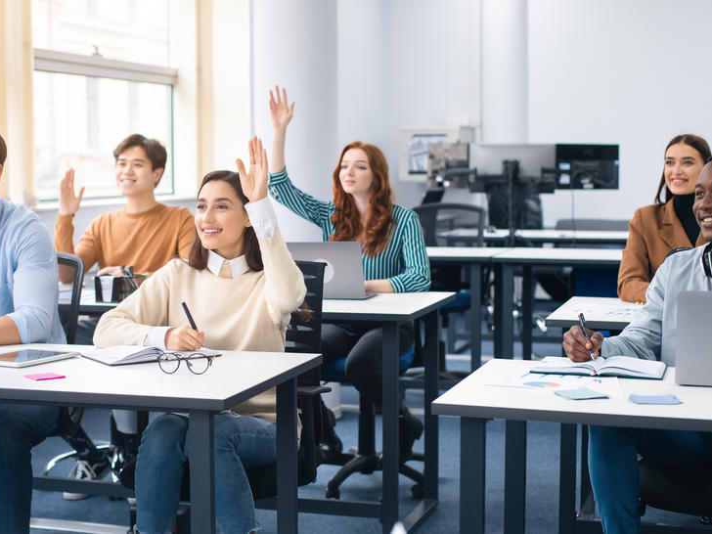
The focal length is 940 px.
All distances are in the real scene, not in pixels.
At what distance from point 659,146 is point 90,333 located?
6032 mm

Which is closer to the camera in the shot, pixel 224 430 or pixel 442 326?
pixel 224 430

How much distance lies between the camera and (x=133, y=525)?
3.16 m

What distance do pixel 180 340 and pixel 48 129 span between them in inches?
131

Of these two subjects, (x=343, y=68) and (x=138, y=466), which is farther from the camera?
(x=343, y=68)

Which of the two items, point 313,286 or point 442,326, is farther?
point 442,326

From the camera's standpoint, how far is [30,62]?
4.80 metres

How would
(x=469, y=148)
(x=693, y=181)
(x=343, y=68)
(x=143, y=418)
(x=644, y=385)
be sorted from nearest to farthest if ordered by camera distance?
(x=644, y=385) → (x=143, y=418) → (x=693, y=181) → (x=469, y=148) → (x=343, y=68)

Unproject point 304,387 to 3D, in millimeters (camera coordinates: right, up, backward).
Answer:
(-138, -325, -2537)

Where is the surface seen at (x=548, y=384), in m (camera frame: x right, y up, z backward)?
(0.43, -0.27, -2.16)

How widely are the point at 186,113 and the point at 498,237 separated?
2308 millimetres

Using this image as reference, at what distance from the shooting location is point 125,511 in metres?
3.50

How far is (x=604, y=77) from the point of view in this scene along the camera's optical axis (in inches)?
336

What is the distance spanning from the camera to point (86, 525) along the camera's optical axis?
129 inches

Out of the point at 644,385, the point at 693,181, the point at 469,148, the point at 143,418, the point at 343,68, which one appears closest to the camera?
the point at 644,385

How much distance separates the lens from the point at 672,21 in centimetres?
834

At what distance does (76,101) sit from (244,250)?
3.31m

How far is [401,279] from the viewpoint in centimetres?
388

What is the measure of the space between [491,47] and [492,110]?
56cm

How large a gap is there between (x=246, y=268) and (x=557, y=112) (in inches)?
255

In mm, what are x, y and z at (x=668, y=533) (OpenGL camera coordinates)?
(946, -808, -2914)

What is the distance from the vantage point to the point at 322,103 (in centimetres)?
468

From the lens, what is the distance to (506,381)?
221cm
